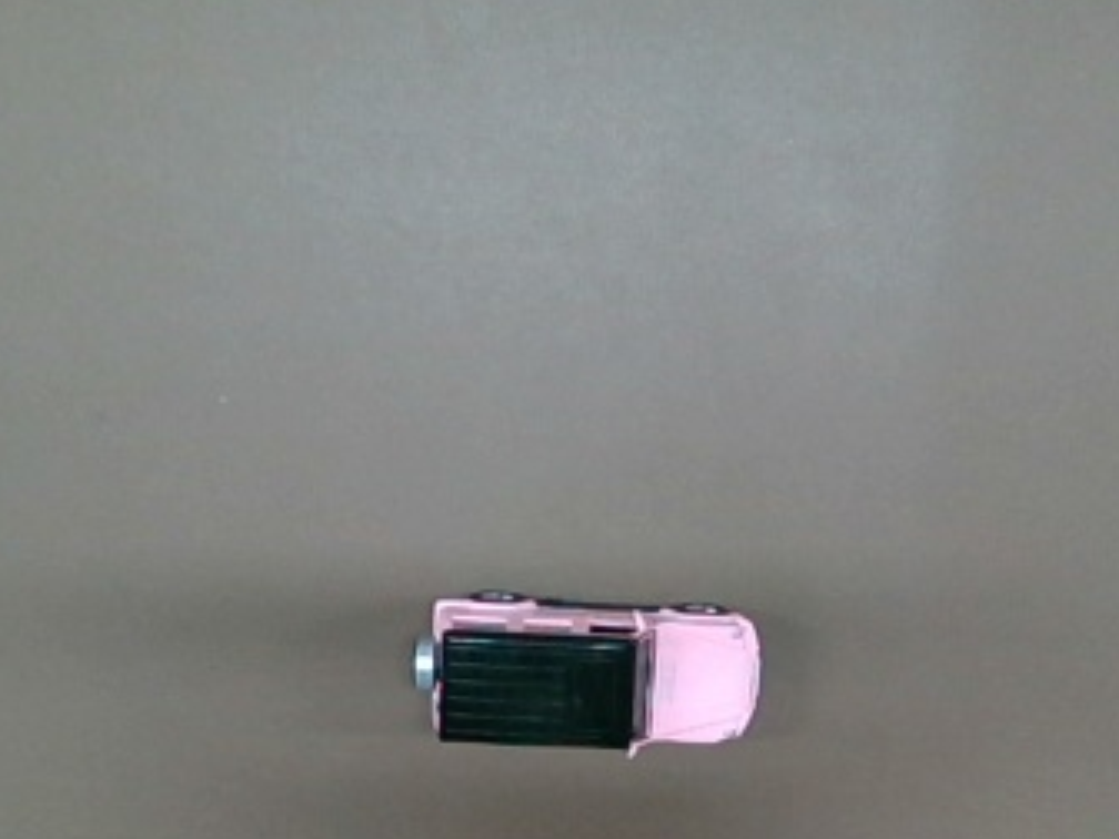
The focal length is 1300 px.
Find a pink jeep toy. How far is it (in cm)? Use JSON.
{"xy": [521, 674], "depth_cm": 47.1}
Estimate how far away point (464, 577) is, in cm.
51.2
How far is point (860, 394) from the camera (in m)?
0.505
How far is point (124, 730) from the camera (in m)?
0.516
